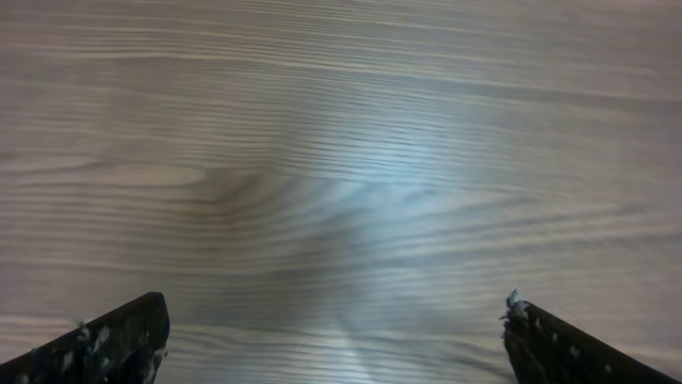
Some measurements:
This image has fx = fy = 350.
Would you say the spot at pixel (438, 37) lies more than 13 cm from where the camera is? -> yes
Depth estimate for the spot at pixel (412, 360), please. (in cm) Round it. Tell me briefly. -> Maybe 28 cm.
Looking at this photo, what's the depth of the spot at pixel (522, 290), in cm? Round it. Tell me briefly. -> Around 29 cm.
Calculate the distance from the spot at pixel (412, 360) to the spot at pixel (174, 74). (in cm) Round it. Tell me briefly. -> Straight line: 30 cm.
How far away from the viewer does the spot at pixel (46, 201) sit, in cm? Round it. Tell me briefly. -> I'd estimate 27 cm.
